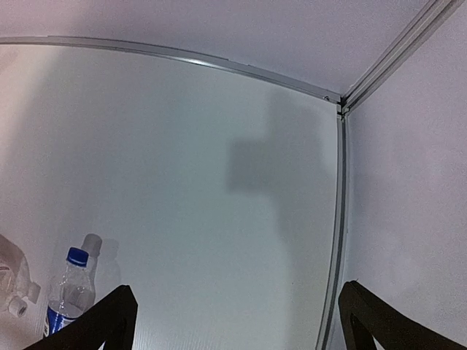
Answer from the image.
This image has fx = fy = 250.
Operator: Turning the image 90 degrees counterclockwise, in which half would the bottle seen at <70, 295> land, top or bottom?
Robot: bottom
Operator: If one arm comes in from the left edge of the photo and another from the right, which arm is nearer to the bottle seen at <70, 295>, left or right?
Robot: left
